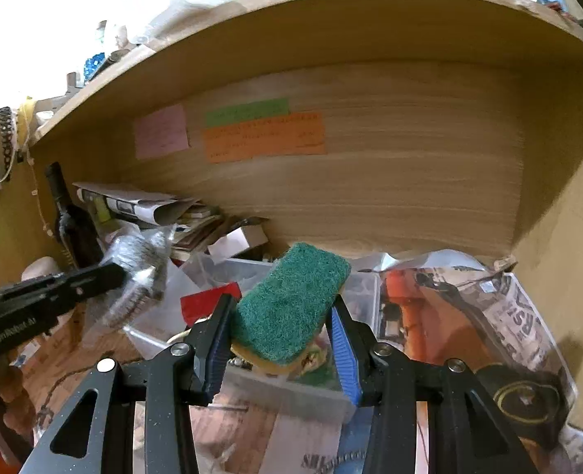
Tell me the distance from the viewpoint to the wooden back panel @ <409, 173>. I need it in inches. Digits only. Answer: 12.7
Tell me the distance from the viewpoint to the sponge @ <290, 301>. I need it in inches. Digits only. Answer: 4.3
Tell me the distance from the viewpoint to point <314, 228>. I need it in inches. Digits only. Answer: 16.0
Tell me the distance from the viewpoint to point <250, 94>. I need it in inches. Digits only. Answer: 13.1
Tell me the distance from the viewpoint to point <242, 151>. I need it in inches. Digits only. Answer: 15.1
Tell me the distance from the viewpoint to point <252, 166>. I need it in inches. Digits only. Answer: 15.3
